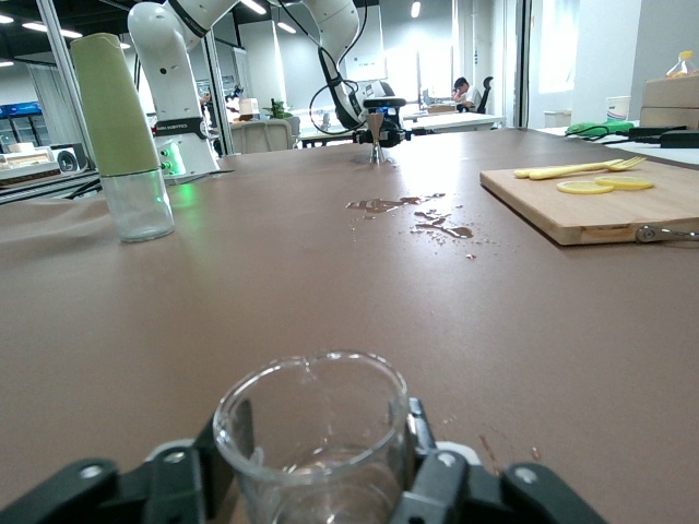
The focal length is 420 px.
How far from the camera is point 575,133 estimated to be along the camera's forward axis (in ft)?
4.087

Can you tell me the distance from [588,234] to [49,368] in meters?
0.402

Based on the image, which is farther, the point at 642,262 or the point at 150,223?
the point at 150,223

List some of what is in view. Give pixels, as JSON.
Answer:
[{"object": "beaker", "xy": [314, 438]}]

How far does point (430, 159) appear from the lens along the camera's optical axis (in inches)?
38.34

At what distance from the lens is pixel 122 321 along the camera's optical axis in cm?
30.5

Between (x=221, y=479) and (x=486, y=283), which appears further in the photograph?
(x=486, y=283)

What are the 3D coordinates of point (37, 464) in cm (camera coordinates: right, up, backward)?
(-13.3, -8.5, -17.7)

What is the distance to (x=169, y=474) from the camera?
0.104 metres

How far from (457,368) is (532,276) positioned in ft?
0.434

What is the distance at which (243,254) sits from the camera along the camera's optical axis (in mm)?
427

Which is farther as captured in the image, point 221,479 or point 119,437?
point 119,437

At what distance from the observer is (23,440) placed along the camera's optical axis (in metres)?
0.192

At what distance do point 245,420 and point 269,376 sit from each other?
1.7cm

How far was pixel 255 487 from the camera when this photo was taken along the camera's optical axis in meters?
0.116

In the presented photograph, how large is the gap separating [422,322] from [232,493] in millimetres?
147

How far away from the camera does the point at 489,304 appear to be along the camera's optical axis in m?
0.277

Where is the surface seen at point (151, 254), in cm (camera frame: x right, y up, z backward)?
(-22.1, 1.0, -46.4)
